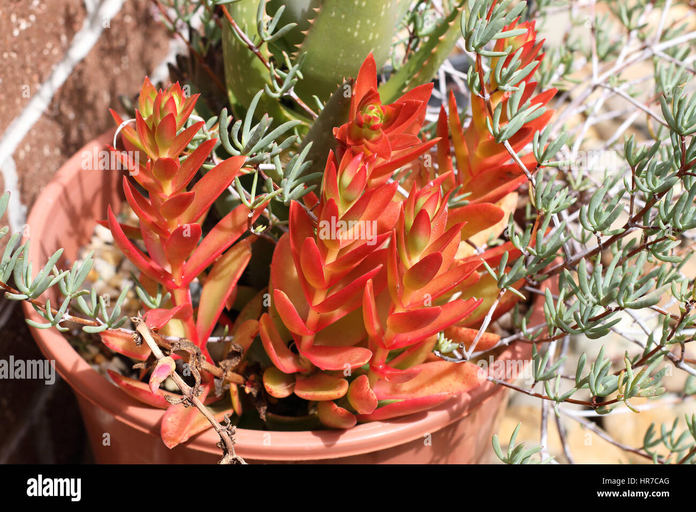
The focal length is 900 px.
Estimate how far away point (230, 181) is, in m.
0.35
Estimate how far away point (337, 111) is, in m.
0.35
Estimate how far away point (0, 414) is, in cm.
48.6
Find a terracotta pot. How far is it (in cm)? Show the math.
Pixel: (141, 421)
Opposite edges: (30, 257), (489, 460)
Span in the image = √((489 - 30)² + (460 - 257)²) = 502 px
Actual span ≈ 22.0 cm
Depth = focal length × actual span / span in the image = 900 × 22.0 / 502 = 39.4 cm
